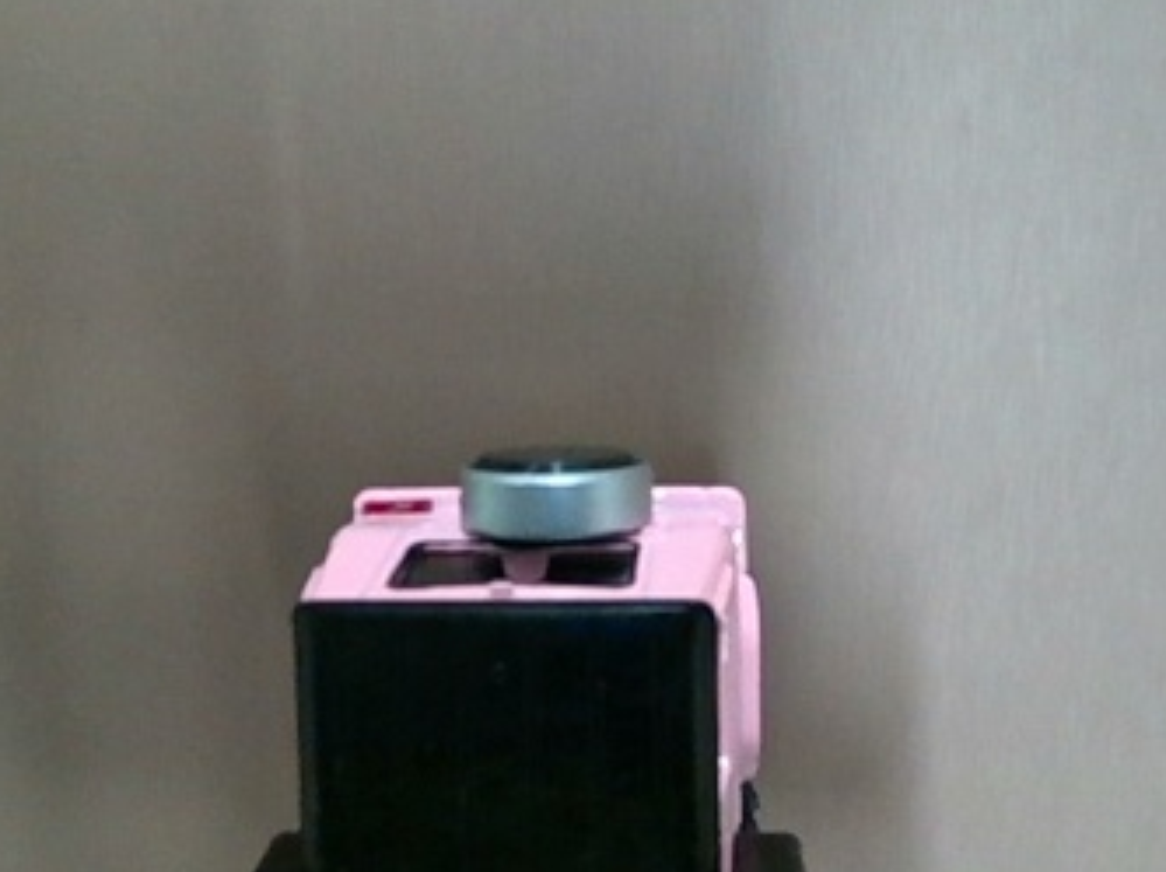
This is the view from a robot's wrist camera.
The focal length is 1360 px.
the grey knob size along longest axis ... 0.019 m
